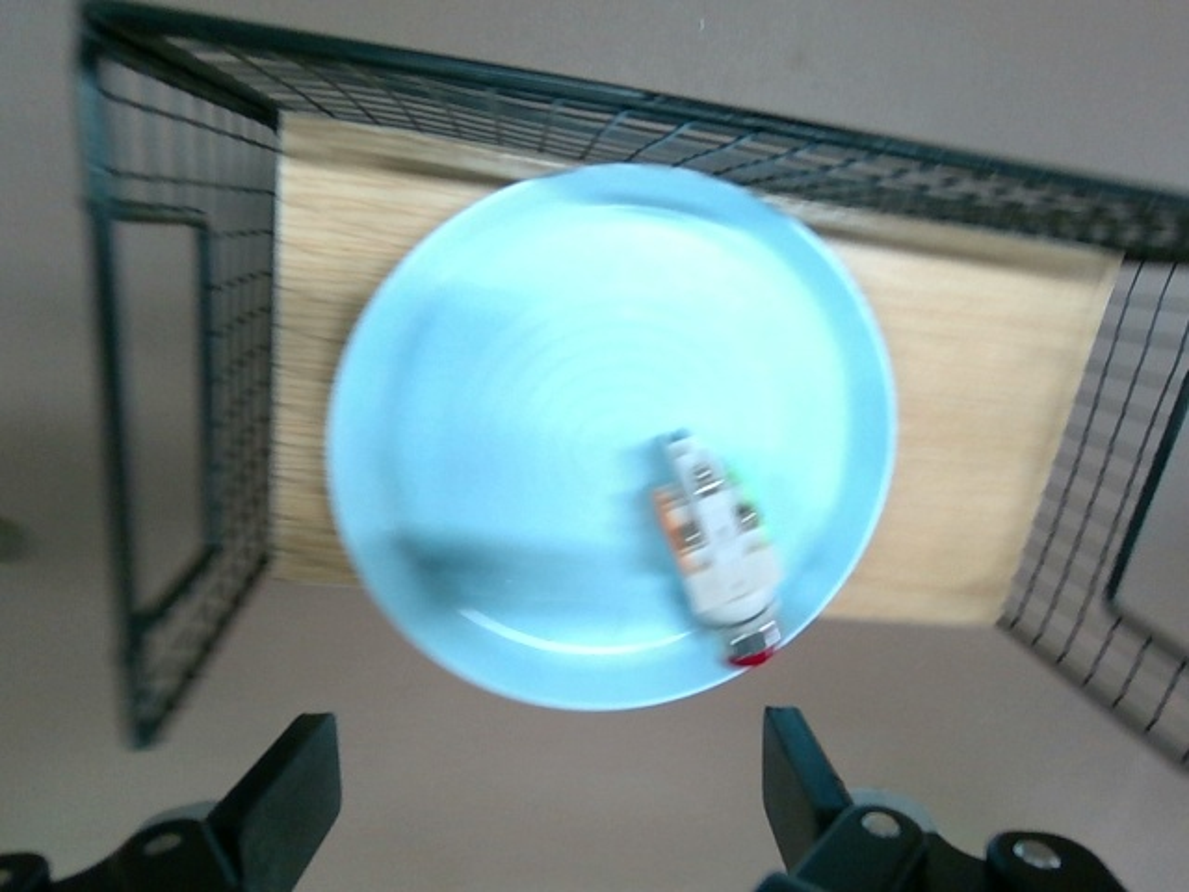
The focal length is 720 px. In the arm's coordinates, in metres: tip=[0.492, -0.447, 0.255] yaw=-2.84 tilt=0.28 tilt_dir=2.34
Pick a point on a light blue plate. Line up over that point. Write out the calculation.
Light blue plate: at (597, 311)
Spot straight below the gripper: (535, 547)
Offset right in the picture ≈ 0.024 m
Offset up in the picture ≈ 0.080 m
Picture right, in the arm's axes = (cos(yaw), sin(yaw)) = (cos(-2.84), sin(-2.84)) = (-0.955, -0.297)
Picture up, in the arm's axes = (-sin(yaw), cos(yaw)) = (0.297, -0.955)
Move = offset right × picture right + offset up × picture up = 0.024 × (-0.955, -0.297) + 0.080 × (0.297, -0.955) = (0.001, -0.084) m
New position = tip + move = (0.492, -0.447) + (0.001, -0.084) = (0.493, -0.531) m
Length of the move = √(0.001² + (-0.084)²) = 0.084 m
Lined up before the move (within 0.02 m)? 0.084 ≥ 0.02, so no
